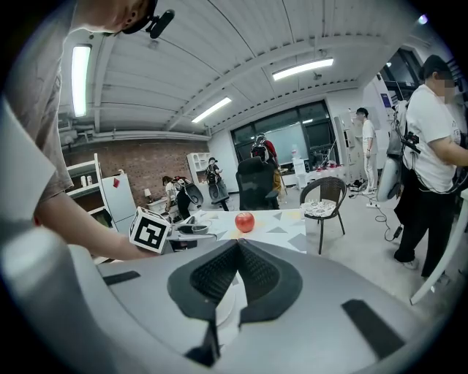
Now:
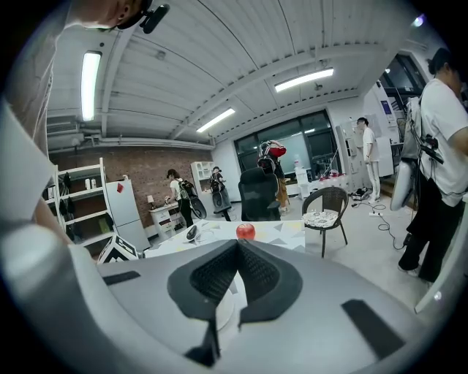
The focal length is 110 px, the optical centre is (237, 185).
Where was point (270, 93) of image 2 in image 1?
[267, 81]
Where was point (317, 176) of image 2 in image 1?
[315, 166]
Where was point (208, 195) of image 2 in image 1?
[205, 186]
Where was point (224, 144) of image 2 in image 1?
[221, 135]
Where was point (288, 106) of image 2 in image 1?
[286, 95]
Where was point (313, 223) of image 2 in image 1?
[311, 213]
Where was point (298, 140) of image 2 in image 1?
[296, 130]
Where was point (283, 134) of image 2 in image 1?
[280, 124]
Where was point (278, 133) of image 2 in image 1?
[275, 123]
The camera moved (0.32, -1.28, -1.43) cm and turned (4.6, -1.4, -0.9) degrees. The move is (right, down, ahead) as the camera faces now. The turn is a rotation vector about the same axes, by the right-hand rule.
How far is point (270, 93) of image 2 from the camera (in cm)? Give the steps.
Same point in image 1: (267, 81)
Lens distortion: too large to triangulate
Depth ≈ 223.0 cm
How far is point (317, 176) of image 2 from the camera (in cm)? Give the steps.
Same point in image 1: (315, 166)
Lens distortion: too large to triangulate
Depth ≈ 317.5 cm
